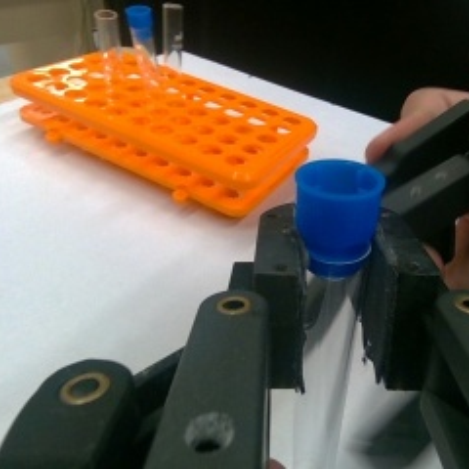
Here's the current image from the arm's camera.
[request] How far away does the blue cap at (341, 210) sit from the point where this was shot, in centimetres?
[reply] Looking through the camera, the blue cap at (341, 210) is about 8.7 centimetres away.
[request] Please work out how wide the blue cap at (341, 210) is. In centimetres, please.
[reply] The blue cap at (341, 210) is approximately 1.8 centimetres in width.
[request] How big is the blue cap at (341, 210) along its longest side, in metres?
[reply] Taking its longest dimension, the blue cap at (341, 210) measures about 0.028 metres.
